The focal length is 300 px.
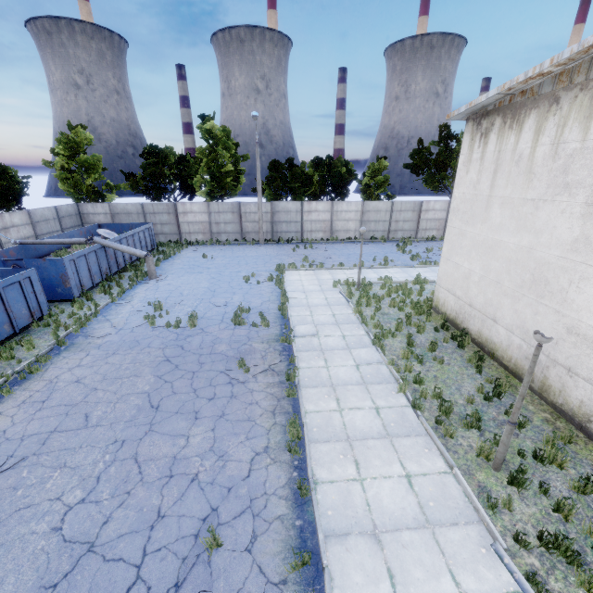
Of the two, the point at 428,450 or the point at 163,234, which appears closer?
the point at 428,450

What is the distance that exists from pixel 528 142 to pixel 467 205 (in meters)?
2.95

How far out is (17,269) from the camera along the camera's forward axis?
12.6 metres

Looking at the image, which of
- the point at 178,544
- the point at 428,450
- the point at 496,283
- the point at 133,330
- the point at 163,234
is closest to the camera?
the point at 178,544

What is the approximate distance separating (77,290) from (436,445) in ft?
56.1

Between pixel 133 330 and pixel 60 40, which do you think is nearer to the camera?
pixel 133 330

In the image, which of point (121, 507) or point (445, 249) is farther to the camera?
point (445, 249)

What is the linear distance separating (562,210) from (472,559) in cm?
816

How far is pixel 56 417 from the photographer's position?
25.8 feet

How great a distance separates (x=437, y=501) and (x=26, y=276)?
1601cm

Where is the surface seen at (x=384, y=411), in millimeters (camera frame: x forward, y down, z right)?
(8031, 3125, 2397)

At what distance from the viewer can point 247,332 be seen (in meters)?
12.1

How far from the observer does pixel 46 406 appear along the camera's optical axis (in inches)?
324

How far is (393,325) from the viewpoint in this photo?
41.5 feet

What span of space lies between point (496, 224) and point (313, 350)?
24.8 feet

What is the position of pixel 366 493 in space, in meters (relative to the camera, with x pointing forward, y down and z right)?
(5.96, 3.96, 1.41)

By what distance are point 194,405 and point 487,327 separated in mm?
10074

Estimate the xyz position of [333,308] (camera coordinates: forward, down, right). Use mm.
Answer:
(14359, 561, 1772)

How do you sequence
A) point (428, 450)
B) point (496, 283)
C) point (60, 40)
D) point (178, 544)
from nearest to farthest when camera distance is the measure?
point (178, 544) → point (428, 450) → point (496, 283) → point (60, 40)

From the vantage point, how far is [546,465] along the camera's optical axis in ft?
21.4

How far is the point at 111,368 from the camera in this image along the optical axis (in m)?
9.87

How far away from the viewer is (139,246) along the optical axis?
22500mm

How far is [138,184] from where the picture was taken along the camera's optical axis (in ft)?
101
